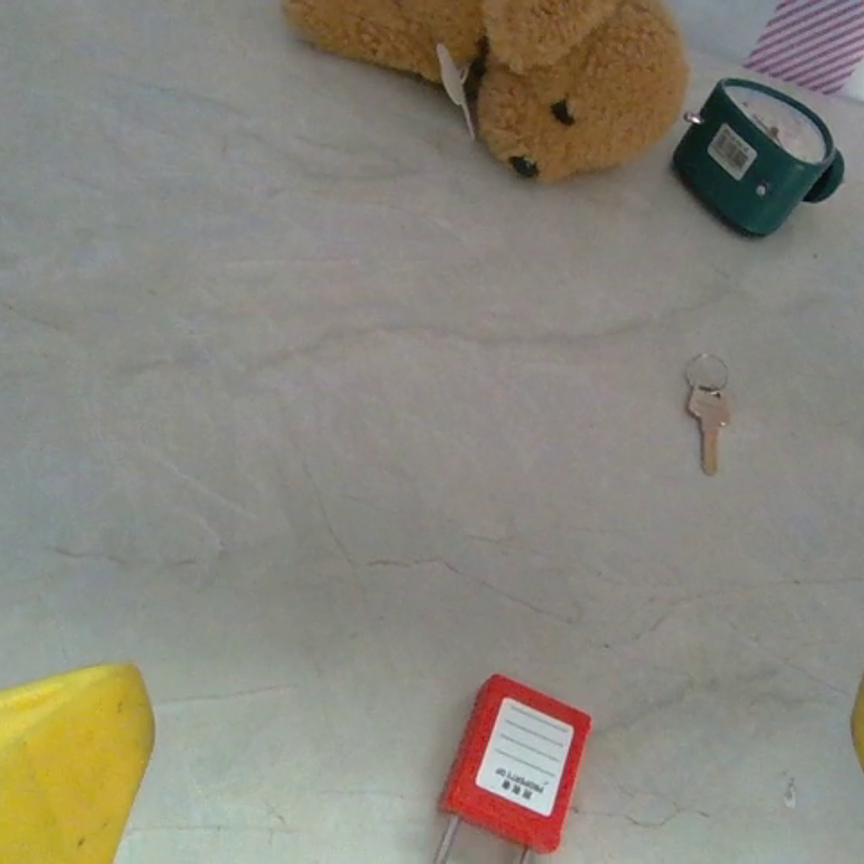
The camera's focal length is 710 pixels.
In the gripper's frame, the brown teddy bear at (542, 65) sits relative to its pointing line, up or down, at 3 inches up.
